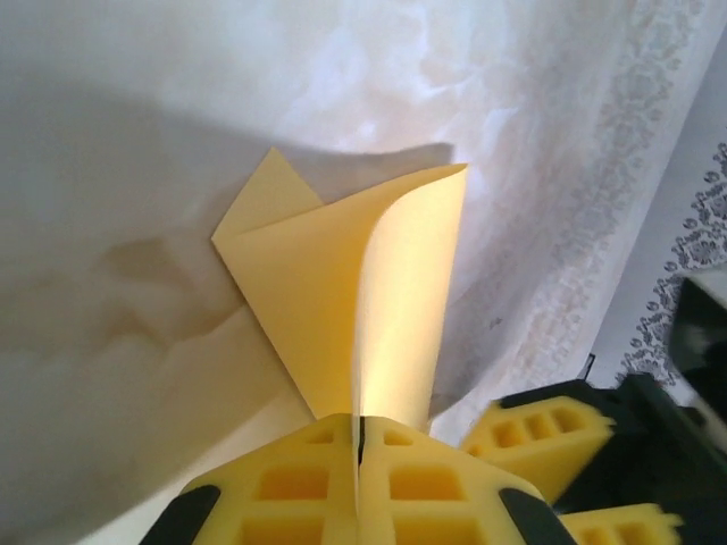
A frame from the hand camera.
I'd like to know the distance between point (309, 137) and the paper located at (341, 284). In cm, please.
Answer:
3.1
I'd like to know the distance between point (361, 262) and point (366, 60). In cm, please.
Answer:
4.1
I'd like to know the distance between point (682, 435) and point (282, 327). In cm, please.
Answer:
14.7
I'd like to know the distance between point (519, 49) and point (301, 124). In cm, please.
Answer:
8.8
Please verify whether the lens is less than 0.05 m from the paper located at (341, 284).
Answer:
no
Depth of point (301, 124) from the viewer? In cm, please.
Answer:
7.9
